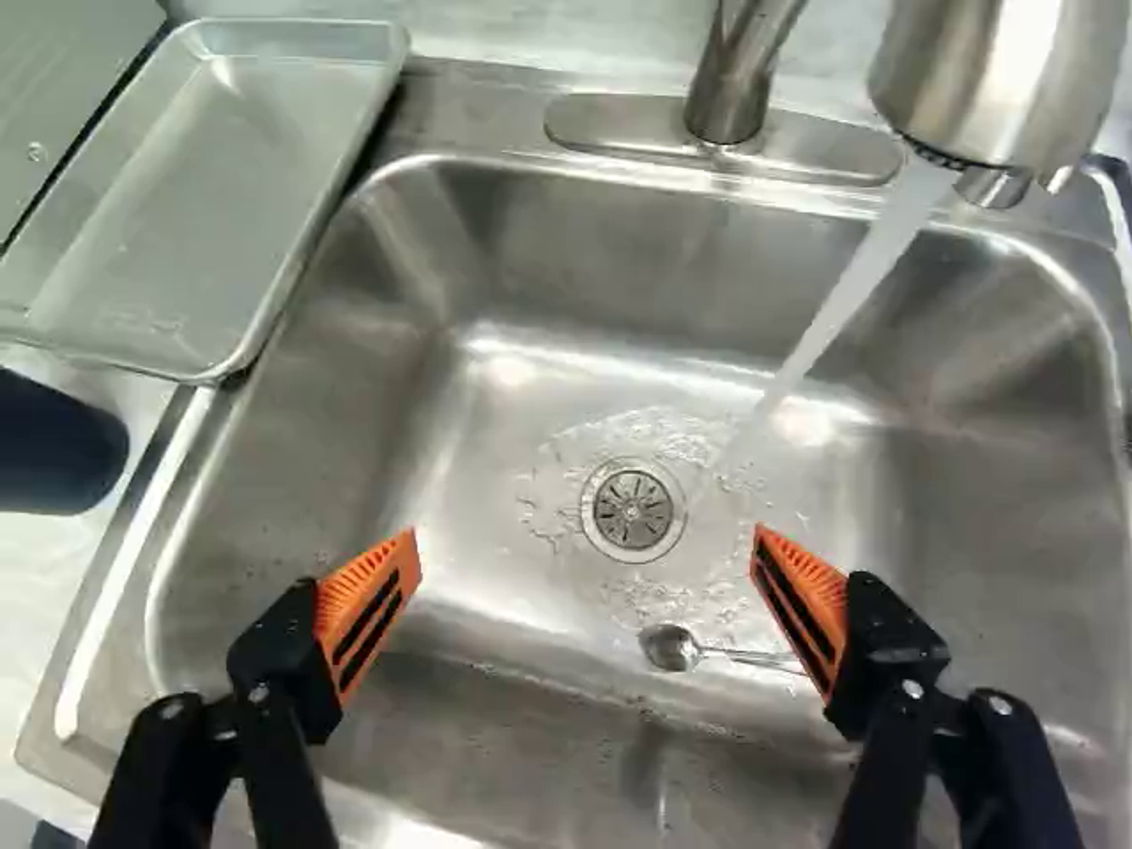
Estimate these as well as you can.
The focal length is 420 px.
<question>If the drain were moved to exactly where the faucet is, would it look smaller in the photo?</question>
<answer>No.</answer>
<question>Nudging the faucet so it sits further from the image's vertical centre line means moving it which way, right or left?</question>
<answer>Right.</answer>
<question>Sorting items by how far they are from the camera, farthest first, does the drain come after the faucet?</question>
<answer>No.</answer>
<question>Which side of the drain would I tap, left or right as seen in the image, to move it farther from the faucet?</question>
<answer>Right.</answer>
